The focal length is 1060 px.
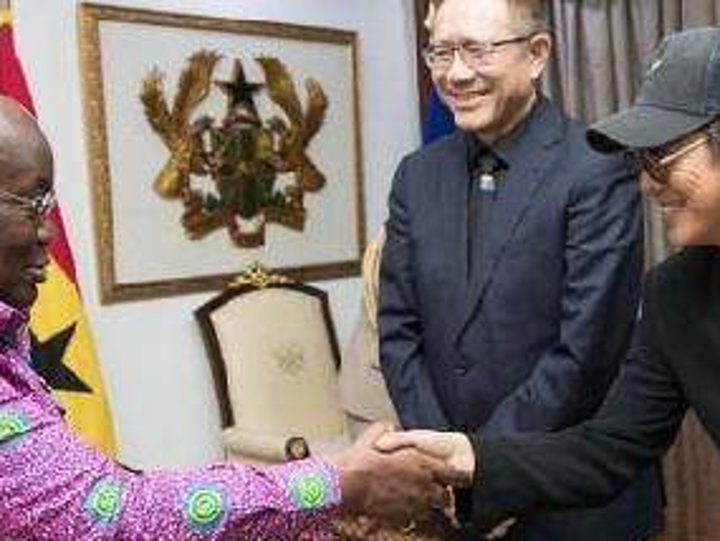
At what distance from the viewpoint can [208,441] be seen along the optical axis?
4.16m

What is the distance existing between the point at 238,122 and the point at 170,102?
303 millimetres

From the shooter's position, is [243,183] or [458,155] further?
[243,183]

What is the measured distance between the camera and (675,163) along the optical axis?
122 cm

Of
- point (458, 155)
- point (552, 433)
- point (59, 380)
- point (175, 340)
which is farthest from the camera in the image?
point (175, 340)

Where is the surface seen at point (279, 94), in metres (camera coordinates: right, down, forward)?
(-0.32, -0.71, 4.35)

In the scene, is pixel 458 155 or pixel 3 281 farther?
pixel 458 155

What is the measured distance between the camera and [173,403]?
4.07m

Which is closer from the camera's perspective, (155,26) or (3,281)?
(3,281)

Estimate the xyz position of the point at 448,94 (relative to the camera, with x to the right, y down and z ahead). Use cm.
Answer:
(15, -29, 177)

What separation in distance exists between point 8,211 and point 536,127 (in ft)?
3.11

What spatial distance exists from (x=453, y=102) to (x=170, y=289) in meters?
2.49

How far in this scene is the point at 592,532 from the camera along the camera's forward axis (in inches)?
65.2

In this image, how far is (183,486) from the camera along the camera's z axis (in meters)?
1.08

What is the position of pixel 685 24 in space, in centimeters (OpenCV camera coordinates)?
(143, -108, 457)

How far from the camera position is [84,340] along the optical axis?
3536mm

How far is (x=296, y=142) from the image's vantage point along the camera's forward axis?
174 inches

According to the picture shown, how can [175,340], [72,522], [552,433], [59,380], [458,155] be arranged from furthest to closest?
[175,340]
[59,380]
[458,155]
[552,433]
[72,522]

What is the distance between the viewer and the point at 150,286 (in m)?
4.01

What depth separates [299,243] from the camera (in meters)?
4.50

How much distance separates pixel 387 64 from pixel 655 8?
48.0 inches

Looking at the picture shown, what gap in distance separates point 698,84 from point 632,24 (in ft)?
12.4

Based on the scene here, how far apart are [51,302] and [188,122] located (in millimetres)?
978
